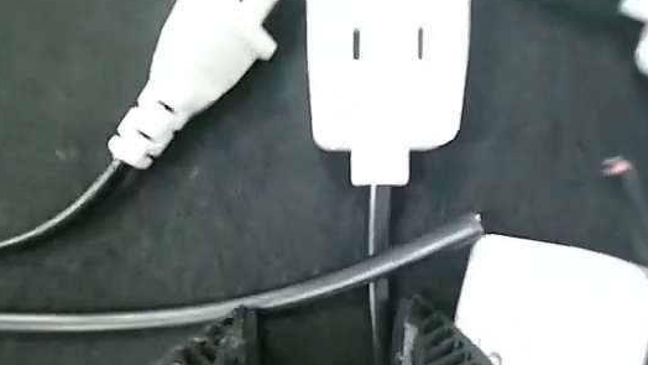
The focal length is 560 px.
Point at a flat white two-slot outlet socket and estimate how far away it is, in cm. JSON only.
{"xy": [387, 56], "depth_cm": 10.5}
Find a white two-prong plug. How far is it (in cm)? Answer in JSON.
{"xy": [209, 47], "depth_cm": 10.9}
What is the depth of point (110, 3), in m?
0.122
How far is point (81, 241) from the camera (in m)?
0.124
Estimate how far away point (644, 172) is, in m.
0.122
